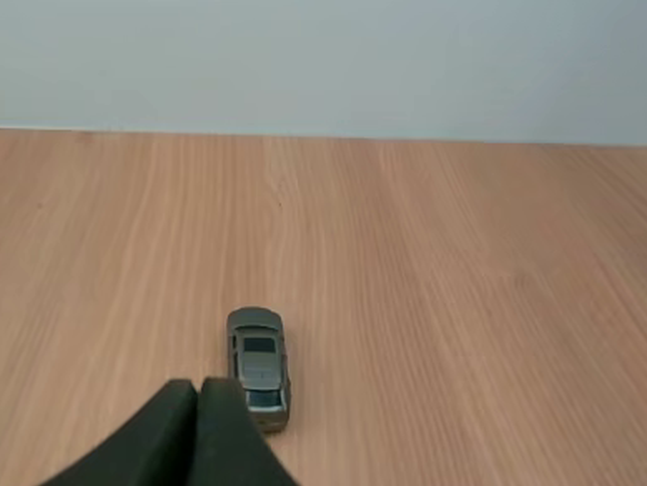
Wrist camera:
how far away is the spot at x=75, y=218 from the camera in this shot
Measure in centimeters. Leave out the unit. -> 38
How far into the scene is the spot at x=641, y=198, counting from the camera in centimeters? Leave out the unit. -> 46
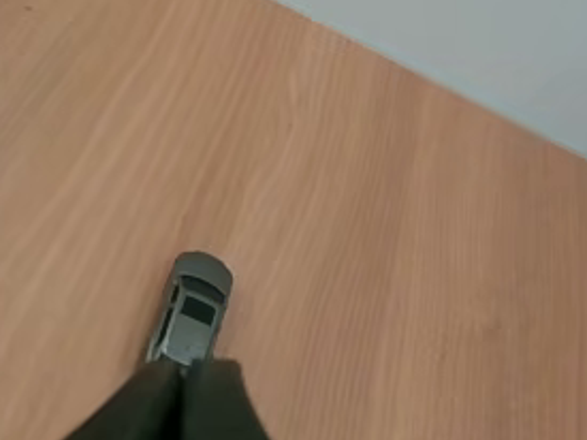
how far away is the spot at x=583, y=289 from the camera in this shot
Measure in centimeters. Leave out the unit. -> 47
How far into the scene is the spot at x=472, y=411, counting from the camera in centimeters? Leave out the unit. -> 39
